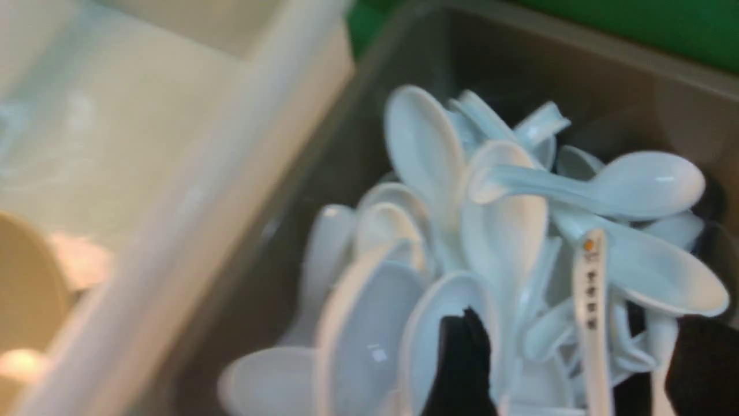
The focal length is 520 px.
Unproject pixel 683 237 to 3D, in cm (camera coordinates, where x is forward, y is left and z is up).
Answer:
(26.5, -15.3, -1.0)

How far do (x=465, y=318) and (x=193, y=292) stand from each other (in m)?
0.208

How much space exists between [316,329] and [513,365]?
0.389 ft

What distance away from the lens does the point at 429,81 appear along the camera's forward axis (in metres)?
0.341

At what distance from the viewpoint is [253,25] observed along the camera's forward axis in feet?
1.435

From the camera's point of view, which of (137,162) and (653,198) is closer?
(653,198)

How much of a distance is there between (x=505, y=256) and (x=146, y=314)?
17.0 centimetres

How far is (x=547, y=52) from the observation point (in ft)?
0.967

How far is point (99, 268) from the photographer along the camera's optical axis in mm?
412

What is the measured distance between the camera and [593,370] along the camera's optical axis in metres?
0.229

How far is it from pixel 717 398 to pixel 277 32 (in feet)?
0.778

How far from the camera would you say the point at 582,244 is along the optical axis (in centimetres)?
23.9

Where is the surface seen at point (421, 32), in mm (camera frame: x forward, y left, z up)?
(320, -25, 113)

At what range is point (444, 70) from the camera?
0.343 meters

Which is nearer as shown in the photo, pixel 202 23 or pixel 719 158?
pixel 719 158

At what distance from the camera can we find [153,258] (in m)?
0.242

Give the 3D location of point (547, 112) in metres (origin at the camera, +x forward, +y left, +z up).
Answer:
(0.287, -0.091, 0.058)

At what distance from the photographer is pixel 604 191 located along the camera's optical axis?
268mm

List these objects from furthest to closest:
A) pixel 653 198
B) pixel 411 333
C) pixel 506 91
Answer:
pixel 506 91 → pixel 653 198 → pixel 411 333

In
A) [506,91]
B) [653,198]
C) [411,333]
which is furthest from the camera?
[506,91]

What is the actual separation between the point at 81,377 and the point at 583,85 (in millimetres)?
292

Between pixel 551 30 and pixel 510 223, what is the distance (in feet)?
0.403
